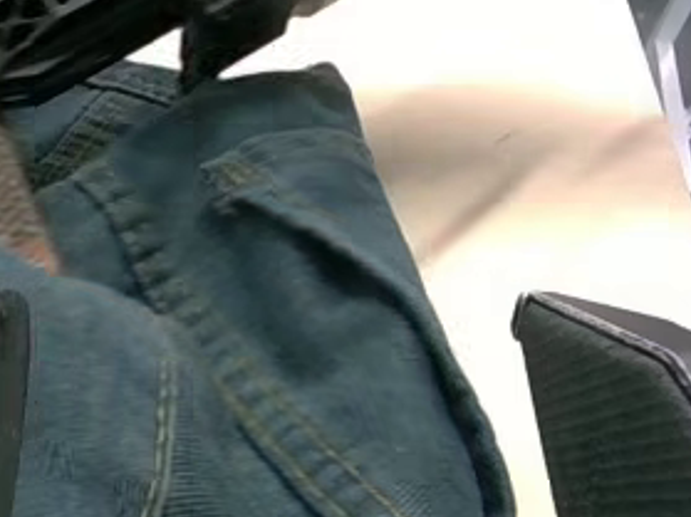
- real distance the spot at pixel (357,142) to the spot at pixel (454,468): 9.8 cm
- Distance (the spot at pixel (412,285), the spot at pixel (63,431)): 9.0 cm
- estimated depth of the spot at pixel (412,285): 21.4 cm
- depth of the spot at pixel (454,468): 18.5 cm
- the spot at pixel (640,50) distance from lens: 43.1 cm
